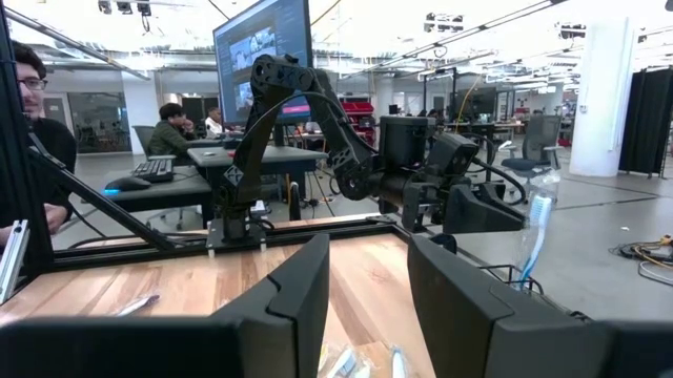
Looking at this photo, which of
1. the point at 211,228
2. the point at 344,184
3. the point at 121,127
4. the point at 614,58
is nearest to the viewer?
the point at 344,184

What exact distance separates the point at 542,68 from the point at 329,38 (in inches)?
139.16

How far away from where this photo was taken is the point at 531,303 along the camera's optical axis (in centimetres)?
6.3

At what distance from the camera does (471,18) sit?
5488mm

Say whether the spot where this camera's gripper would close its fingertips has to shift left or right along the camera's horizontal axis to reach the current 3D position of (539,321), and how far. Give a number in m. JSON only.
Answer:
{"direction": "right", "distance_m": 0.023}

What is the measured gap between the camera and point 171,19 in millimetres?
5121

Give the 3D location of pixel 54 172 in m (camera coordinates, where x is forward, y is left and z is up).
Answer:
(0.612, 0.510, 0.031)

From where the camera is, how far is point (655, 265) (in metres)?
2.478

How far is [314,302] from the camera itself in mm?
78

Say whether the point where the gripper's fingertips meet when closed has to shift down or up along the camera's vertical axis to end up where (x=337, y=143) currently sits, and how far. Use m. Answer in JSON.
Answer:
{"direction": "up", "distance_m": 0.092}

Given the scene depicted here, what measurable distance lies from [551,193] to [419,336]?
237 mm

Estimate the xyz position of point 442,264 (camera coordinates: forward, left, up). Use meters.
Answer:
(0.081, -0.025, -0.018)

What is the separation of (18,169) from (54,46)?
5.898 metres

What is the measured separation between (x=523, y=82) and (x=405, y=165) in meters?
6.285

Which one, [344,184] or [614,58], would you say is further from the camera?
[614,58]

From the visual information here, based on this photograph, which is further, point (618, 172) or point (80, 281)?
point (618, 172)

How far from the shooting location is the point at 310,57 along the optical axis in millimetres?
1035

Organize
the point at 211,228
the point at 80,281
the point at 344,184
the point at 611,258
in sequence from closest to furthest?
the point at 344,184 < the point at 80,281 < the point at 211,228 < the point at 611,258

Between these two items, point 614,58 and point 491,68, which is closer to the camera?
point 614,58

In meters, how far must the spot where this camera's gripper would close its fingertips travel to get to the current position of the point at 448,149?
0.355

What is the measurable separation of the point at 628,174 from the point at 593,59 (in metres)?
1.990

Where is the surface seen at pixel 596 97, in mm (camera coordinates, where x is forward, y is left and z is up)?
(4924, -3771, 1346)

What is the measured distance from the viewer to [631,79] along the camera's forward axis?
16.116 ft

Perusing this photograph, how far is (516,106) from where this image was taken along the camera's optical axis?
5.591 meters

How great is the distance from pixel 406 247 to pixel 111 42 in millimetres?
5977

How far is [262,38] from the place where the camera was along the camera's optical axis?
46.11 inches

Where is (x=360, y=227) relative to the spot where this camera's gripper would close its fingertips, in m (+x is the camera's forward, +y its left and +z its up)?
(0.723, -0.046, -0.073)
